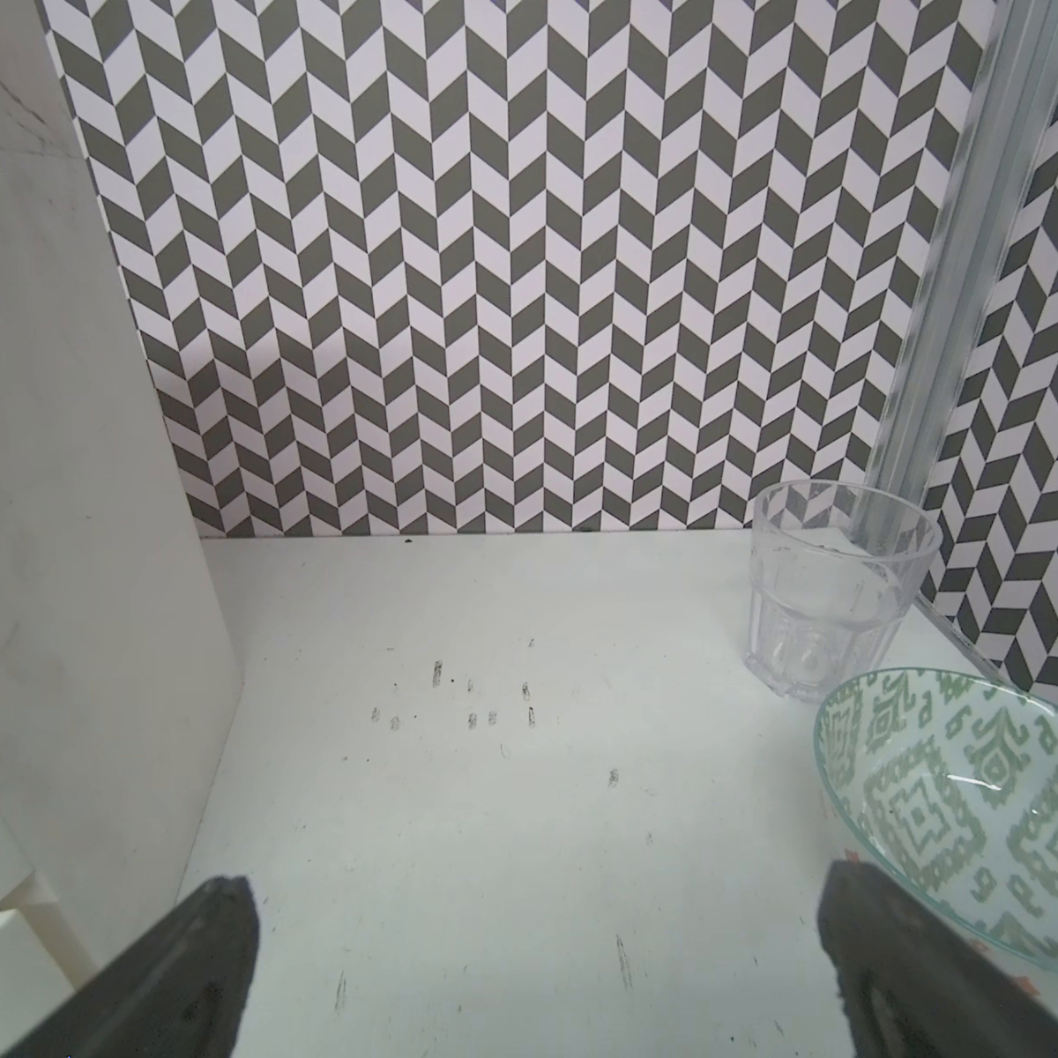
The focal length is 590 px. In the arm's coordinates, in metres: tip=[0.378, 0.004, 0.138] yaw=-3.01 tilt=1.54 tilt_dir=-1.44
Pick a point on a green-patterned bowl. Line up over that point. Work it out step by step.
Green-patterned bowl: pixel (1030, 824)
Going straight down, the gripper lands: below the picture
Offset right in the picture ≈ 0.201 m
Offset up in the picture ≈ 0.092 m
Picture right, in the arm's axes = (cos(yaw), sin(yaw)) = (cos(-3.01), sin(-3.01)) = (-0.991, -0.131)
Picture up, in the arm's axes = (-sin(yaw), cos(yaw)) = (0.131, -0.991)
Move = offset right · picture right + offset up · picture up = 0.201 · (-0.991, -0.131) + 0.092 · (0.131, -0.991) = (-0.187, -0.118) m
Goal = tip + move = (0.378, 0.004) + (-0.187, -0.118) = (0.191, -0.114) m
Length of the move = √((-0.187)² + (-0.118)²) = 0.221 m
Already lined up (within 0.02 m)? 0.221 ≥ 0.02, so no
